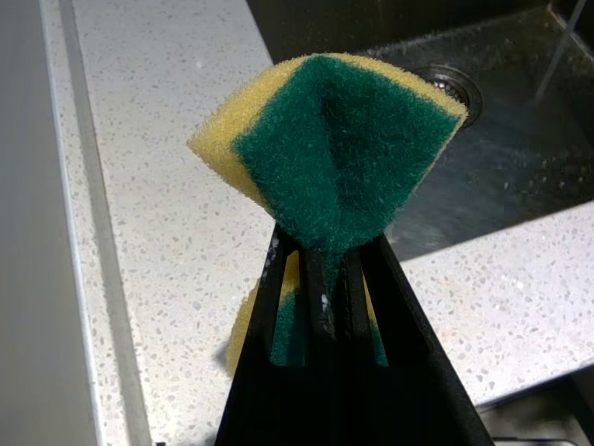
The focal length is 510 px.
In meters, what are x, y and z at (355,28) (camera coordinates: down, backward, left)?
(-0.267, -0.699, -0.079)

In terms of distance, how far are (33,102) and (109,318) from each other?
5.70 inches

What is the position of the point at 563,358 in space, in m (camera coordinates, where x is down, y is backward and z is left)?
(0.081, -0.303, -0.159)

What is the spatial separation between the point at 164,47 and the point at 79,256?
0.226m

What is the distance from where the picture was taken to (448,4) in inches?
27.97

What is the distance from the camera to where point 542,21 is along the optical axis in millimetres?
753

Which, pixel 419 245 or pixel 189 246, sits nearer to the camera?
pixel 189 246

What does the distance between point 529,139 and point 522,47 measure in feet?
0.549

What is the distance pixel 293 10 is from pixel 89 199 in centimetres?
44.2

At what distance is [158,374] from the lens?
0.302 meters

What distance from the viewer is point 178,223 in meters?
0.352

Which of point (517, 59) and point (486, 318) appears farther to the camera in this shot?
point (517, 59)

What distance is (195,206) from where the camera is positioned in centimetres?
35.9

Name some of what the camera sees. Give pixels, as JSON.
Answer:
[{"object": "folded yellow-and-green sponge", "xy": [334, 148]}]

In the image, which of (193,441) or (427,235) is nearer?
(193,441)

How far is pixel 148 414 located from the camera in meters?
0.290

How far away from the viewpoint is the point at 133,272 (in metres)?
0.335

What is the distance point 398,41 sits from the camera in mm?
736
